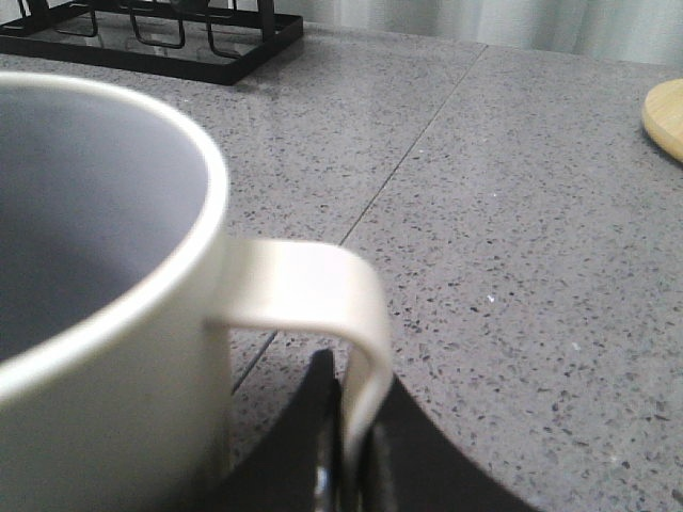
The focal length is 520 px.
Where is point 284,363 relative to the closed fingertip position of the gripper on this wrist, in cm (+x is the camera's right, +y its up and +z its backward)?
(-2.0, -0.6, -4.9)

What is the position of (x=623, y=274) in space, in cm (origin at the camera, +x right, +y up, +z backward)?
(10.9, -1.2, -20.2)

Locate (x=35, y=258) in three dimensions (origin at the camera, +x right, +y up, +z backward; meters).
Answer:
(-0.063, -0.003, -0.110)

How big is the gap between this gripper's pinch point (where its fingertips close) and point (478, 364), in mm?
65

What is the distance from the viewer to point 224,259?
77 mm

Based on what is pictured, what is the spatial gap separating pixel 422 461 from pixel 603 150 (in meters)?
0.262

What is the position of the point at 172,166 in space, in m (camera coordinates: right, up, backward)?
(-0.029, 0.013, -0.092)

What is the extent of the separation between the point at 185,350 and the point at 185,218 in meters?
0.034

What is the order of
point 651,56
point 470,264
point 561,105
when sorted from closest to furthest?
point 470,264
point 561,105
point 651,56

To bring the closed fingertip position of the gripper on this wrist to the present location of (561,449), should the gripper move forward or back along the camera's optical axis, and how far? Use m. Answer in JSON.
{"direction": "forward", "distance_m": 0.027}

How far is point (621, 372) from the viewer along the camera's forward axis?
0.539 ft

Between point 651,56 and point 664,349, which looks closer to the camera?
point 664,349

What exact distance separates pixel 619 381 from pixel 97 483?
0.495 feet

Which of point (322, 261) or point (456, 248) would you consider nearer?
point (322, 261)

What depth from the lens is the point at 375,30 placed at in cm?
47.9

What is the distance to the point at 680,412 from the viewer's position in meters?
0.153

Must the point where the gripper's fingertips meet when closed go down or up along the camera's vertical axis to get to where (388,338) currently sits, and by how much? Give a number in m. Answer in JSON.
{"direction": "up", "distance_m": 0.018}

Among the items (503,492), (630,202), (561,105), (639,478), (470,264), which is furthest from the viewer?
(561,105)

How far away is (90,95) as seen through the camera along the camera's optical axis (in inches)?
3.61

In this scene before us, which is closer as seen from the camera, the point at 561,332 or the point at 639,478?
the point at 639,478

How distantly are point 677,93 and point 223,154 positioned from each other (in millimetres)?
263

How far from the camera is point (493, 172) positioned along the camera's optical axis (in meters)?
0.265

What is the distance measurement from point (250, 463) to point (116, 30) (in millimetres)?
469

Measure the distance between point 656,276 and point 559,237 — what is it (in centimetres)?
3.8

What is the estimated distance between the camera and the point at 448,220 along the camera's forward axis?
0.231 meters

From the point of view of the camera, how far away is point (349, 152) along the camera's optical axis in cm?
28.3

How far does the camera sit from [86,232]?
0.354ft
